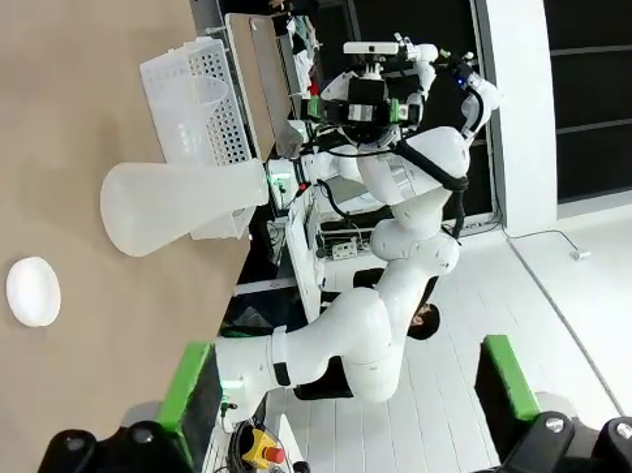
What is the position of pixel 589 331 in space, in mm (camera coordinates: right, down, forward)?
(2134, 772, 3224)

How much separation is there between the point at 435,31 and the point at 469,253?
2249 millimetres

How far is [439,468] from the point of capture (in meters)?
2.602

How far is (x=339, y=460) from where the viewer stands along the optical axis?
2.857 metres

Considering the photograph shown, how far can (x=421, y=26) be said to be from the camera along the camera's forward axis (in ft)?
13.645

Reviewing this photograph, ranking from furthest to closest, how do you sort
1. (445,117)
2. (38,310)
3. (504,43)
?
(445,117) → (504,43) → (38,310)

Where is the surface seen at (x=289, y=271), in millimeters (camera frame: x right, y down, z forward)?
(-134, 180, 2409)

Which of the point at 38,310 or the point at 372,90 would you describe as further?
the point at 372,90

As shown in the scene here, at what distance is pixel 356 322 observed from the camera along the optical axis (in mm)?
880

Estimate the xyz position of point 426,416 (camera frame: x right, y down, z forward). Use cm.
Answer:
(73.8, 123.3, 299.9)

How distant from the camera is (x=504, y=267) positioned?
13.889ft

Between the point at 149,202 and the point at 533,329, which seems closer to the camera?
the point at 149,202

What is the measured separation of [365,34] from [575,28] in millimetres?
2148

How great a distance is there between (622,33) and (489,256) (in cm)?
281.6

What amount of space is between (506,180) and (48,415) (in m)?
4.816

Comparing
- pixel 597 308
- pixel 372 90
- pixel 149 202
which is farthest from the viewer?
pixel 597 308

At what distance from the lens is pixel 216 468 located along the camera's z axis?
88.8 centimetres

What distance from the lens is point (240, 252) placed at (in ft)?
2.982

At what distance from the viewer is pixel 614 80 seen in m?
4.109

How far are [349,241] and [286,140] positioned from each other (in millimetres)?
2833

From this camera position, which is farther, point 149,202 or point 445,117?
point 445,117

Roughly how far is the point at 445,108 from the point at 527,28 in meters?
1.164

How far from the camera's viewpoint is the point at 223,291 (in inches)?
30.74
